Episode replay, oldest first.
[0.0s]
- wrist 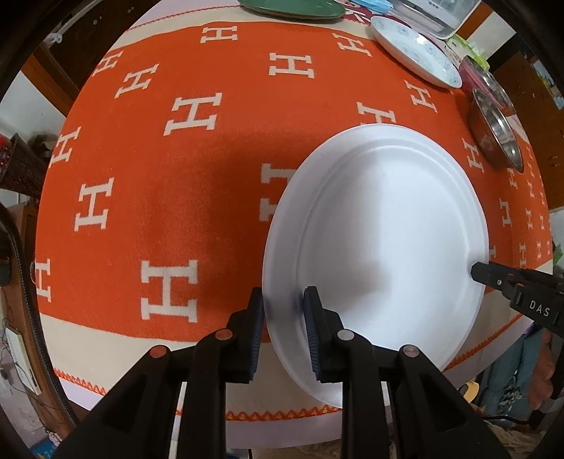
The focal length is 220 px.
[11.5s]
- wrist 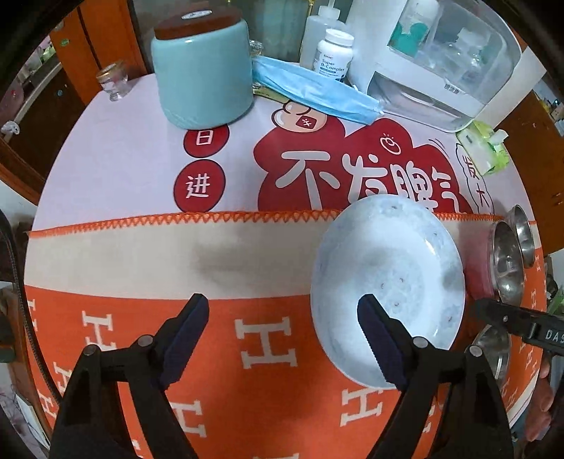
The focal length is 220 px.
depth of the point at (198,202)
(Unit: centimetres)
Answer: In this image, the depth of the point at (198,202) is roughly 19.8 cm.
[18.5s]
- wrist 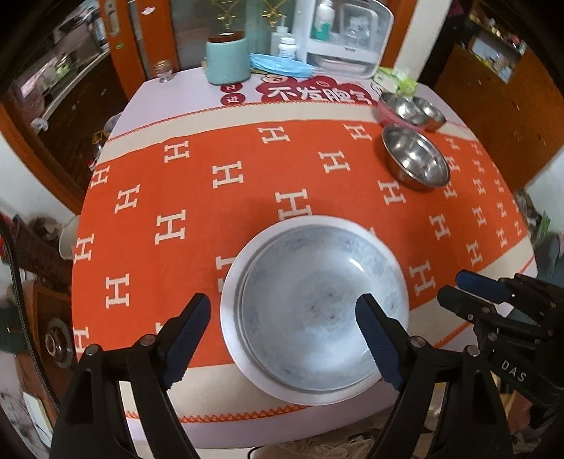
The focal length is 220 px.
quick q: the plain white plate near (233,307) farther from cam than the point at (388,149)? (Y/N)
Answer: N.
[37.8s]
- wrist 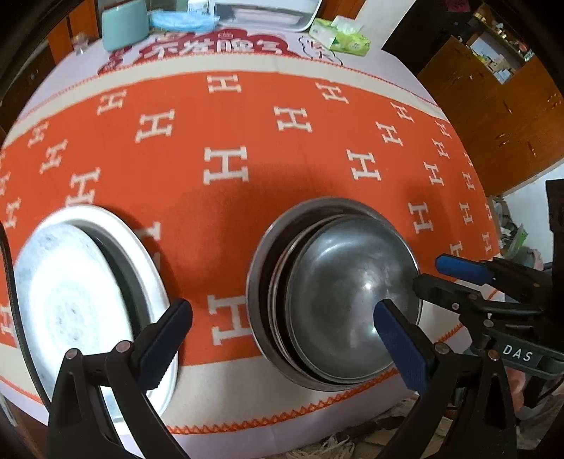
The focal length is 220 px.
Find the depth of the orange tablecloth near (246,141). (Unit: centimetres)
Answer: In this image, the depth of the orange tablecloth near (246,141) is roughly 22.4 cm.
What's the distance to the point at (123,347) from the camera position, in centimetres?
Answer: The point at (123,347) appears at a camera distance of 6.2 cm.
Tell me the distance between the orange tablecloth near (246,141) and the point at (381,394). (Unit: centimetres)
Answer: From the orange tablecloth near (246,141) to the point at (381,394) it is 33.0 cm.
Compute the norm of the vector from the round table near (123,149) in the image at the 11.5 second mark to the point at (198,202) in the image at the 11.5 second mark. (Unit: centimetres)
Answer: Measured point to point, the round table near (123,149) in the image at the 11.5 second mark and the point at (198,202) in the image at the 11.5 second mark are 14.9 cm apart.
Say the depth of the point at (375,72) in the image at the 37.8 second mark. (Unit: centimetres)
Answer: The point at (375,72) in the image at the 37.8 second mark lies at roughly 37.8 cm from the camera.
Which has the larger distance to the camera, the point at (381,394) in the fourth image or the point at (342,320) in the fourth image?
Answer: Seen from the camera, of the point at (381,394) in the fourth image and the point at (342,320) in the fourth image the further one is the point at (381,394) in the fourth image.
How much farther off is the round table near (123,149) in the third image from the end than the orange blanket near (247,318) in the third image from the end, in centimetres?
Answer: The range offset of the round table near (123,149) in the third image from the end beyond the orange blanket near (247,318) in the third image from the end is 3.8 cm.
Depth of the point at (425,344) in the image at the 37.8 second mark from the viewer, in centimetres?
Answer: Looking through the camera, the point at (425,344) in the image at the 37.8 second mark is about 6.5 cm away.
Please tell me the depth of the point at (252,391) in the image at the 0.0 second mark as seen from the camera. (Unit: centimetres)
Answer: The distance between the lens and the point at (252,391) in the image at the 0.0 second mark is 13.4 cm.
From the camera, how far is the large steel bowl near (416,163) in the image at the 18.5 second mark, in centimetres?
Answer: The distance from the camera to the large steel bowl near (416,163) in the image at the 18.5 second mark is 35.8 cm.
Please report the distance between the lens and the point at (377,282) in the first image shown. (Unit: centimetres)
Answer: From the lens, the point at (377,282) in the first image shown is about 14.4 cm away.
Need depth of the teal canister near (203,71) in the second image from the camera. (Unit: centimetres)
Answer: The range from the camera to the teal canister near (203,71) in the second image is 14.8 cm.
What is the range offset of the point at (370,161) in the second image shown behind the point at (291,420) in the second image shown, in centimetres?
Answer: Depth-wise, the point at (370,161) in the second image shown exceeds the point at (291,420) in the second image shown by 9.0 cm.
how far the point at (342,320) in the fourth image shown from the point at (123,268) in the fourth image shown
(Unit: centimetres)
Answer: Between the point at (342,320) in the fourth image shown and the point at (123,268) in the fourth image shown, the distance is 17.0 cm.
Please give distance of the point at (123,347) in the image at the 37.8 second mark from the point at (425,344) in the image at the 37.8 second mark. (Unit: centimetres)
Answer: The Euclidean distance from the point at (123,347) in the image at the 37.8 second mark to the point at (425,344) in the image at the 37.8 second mark measures 12.0 cm.
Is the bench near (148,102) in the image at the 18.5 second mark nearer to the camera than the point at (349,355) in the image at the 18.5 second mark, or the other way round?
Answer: For the point at (349,355) in the image at the 18.5 second mark versus the bench near (148,102) in the image at the 18.5 second mark, closer to the camera is the point at (349,355) in the image at the 18.5 second mark.
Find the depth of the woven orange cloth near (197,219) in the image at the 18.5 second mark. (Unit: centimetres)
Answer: The distance between the lens and the woven orange cloth near (197,219) in the image at the 18.5 second mark is 27.9 cm.
